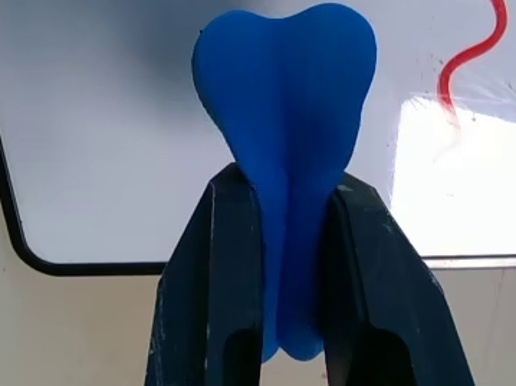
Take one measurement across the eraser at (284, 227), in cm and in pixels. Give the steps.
True size ~ 6.8 cm
Opposite edges: (284, 17), (284, 349)
Apparent size = 349 - 17 = 332 px
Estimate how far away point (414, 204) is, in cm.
19.0
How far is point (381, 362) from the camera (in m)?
0.082
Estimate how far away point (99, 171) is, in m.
0.183
